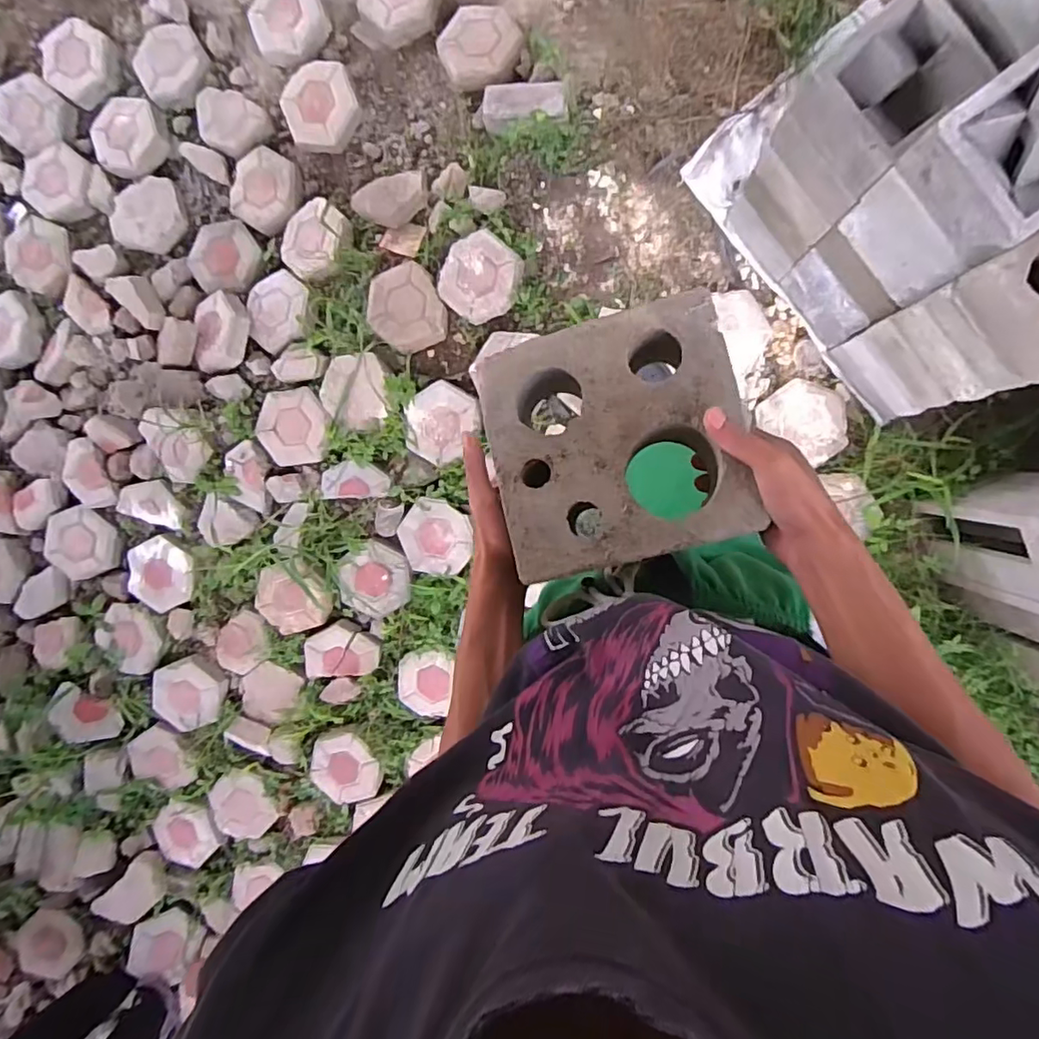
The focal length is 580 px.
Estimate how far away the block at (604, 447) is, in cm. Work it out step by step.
Opposite edges: (493, 466), (744, 408)
Physical size ≈ 21.5 cm
Size in the image = √((744 - 493)² + (466 - 408)²) = 258 px
Distance = focal length × physical size / size in the image = 580 × 21.5 / 258 = 48.3 cm
